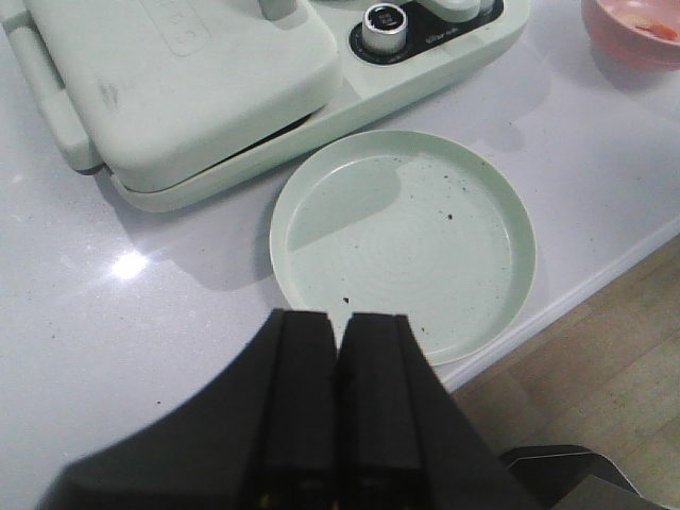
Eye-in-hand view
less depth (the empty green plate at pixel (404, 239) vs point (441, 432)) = point (441, 432)
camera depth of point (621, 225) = 39.4 cm
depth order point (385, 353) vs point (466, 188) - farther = point (466, 188)
